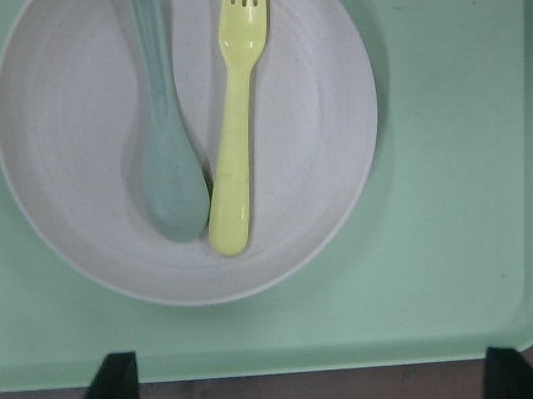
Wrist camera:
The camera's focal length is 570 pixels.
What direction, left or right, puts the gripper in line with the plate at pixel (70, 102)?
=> Left
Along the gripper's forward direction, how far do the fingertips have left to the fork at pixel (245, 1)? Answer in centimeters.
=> 15.1 centimeters
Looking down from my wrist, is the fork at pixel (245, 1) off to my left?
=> Yes
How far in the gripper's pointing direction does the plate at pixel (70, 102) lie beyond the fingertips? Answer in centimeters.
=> 15.4 centimeters
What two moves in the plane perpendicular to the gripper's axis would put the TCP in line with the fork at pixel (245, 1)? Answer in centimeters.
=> Left: 2.4 centimeters and up: 12.6 centimeters
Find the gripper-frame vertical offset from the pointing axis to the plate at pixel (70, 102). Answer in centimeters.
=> Up: 7.3 centimeters
